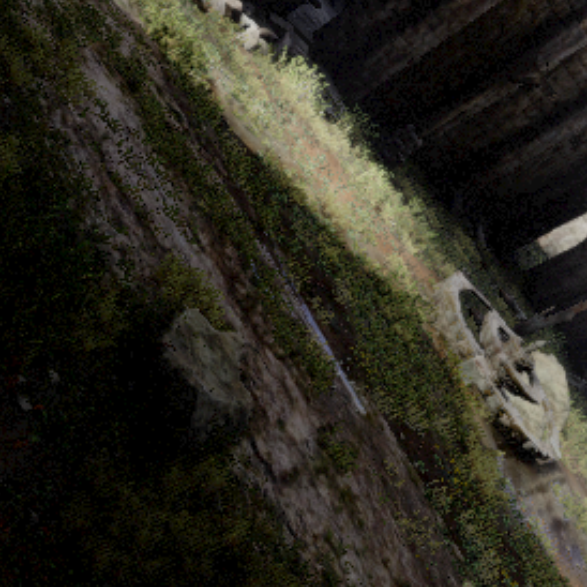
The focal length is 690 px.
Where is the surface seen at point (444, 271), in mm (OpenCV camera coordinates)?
(3688, -662, 17348)

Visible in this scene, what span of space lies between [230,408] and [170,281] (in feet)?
4.72

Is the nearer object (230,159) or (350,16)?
(230,159)

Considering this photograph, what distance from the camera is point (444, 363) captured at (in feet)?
42.9

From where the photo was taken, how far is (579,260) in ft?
101

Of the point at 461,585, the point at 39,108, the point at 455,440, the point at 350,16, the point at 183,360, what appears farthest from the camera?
the point at 350,16

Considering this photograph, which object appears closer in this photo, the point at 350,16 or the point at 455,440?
the point at 455,440

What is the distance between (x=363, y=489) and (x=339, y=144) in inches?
337

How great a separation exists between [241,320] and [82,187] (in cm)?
246

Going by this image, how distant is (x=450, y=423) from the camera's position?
12.0m

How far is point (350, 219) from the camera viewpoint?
1303 cm

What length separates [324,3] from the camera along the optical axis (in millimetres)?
22836

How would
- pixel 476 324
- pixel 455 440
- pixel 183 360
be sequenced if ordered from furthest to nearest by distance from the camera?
pixel 476 324 → pixel 455 440 → pixel 183 360

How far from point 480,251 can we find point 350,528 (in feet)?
64.4

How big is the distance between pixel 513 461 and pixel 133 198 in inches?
371

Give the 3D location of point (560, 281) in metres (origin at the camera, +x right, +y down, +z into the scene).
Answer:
(11.58, -0.72, 31.03)

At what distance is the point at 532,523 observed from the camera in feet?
41.4

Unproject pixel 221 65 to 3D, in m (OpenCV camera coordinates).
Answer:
(-1.35, -4.25, 12.17)

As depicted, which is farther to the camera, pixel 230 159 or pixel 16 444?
pixel 230 159

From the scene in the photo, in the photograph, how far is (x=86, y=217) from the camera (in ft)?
22.2

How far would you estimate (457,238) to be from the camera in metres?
22.6

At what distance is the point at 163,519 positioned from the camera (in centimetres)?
552

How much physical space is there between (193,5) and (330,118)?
5.09 m
